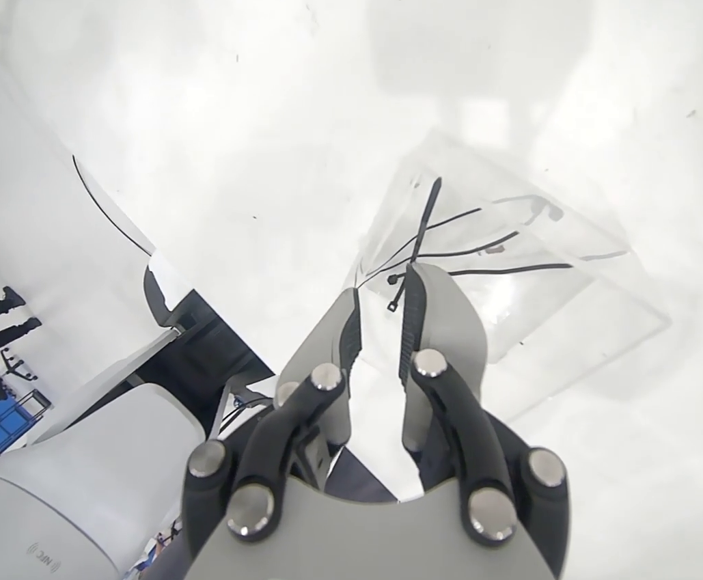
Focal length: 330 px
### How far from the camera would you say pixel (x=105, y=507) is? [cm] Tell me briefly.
The depth of pixel (x=105, y=507) is 39.0 centimetres.

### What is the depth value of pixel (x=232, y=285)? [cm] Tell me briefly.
The distance between the lens and pixel (x=232, y=285) is 23.2 centimetres.

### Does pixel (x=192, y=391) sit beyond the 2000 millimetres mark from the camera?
No

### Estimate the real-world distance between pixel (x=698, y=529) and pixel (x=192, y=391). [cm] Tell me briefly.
Measured in 3D, the distance from pixel (x=698, y=529) to pixel (x=192, y=391) is 86.9 centimetres.

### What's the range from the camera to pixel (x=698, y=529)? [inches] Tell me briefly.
In camera coordinates, pixel (x=698, y=529) has a depth of 6.9 inches.

